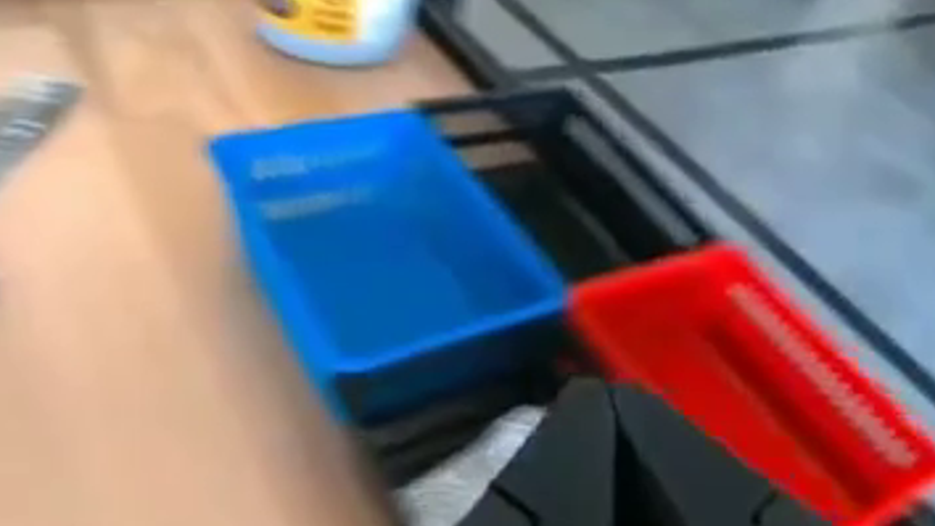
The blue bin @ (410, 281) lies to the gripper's left.
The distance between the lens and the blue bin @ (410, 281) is 17.5 in.
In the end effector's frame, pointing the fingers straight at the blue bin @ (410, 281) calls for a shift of 2.9 in to the left and 4.1 in down.
